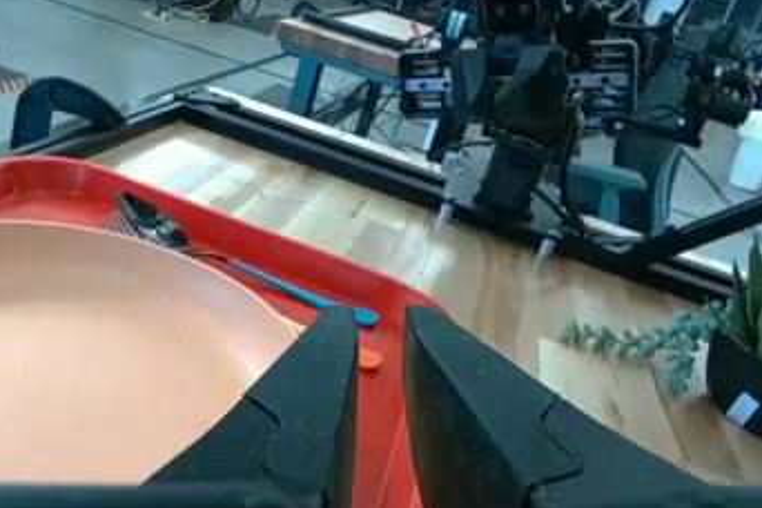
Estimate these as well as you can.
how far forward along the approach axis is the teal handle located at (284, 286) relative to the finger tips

36 cm

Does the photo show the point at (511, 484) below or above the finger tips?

below

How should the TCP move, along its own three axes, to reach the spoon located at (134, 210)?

left by 14 cm, down by 11 cm, forward by 38 cm

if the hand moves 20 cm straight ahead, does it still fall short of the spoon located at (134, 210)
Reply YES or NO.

YES

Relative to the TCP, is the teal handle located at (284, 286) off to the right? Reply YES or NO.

NO

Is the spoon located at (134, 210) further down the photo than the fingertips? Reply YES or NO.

NO

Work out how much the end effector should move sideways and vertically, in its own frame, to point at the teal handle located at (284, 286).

left by 4 cm, down by 16 cm

